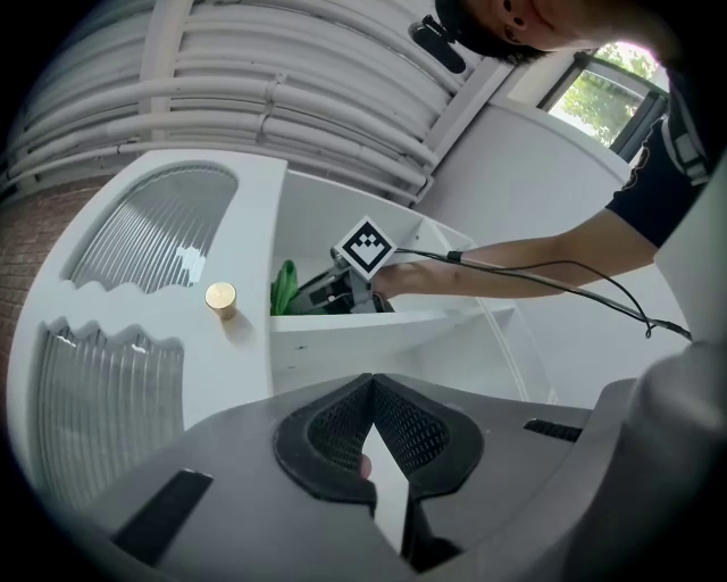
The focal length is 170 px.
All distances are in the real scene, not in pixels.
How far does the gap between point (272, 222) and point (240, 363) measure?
14.8 centimetres

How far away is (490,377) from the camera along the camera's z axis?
0.301 meters

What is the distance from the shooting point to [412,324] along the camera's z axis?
224mm

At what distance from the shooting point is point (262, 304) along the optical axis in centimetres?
12.0

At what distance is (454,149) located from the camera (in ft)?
3.293

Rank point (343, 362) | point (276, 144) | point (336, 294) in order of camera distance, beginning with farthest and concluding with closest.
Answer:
point (276, 144) > point (343, 362) > point (336, 294)

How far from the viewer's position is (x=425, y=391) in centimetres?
8.0

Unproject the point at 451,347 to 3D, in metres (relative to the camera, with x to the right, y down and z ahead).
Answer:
(0.212, 0.143, 0.391)

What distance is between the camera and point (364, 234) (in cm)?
21.9

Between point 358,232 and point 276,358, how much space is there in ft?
0.647

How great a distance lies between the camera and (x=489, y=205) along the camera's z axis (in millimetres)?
852

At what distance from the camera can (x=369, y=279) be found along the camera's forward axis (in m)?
0.232

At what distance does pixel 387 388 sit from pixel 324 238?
0.439 meters

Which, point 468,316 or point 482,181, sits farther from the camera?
point 482,181

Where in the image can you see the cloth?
(283,289)

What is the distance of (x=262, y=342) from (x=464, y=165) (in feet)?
4.814

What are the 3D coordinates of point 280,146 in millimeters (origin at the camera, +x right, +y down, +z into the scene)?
(-445, -743, 675)

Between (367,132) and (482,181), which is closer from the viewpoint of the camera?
(367,132)
